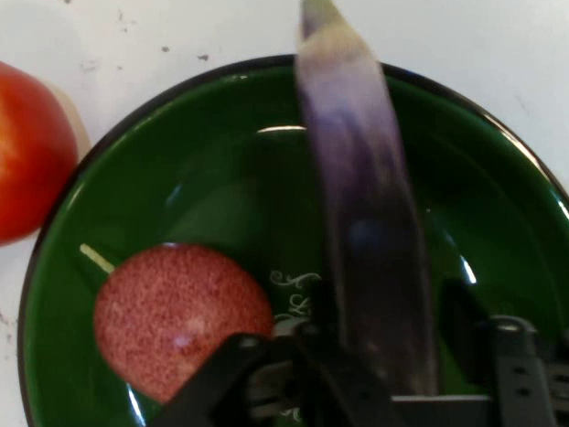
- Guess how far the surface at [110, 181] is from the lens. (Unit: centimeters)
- 22.2 centimeters
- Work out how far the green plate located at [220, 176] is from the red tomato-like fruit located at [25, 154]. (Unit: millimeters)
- 76 millimeters
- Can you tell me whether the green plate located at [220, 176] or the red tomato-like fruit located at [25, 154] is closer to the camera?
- the red tomato-like fruit
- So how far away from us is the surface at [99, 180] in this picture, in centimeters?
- 21.9 centimeters
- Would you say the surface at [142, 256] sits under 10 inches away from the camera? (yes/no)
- yes
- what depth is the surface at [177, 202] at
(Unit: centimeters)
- 24.1 centimeters
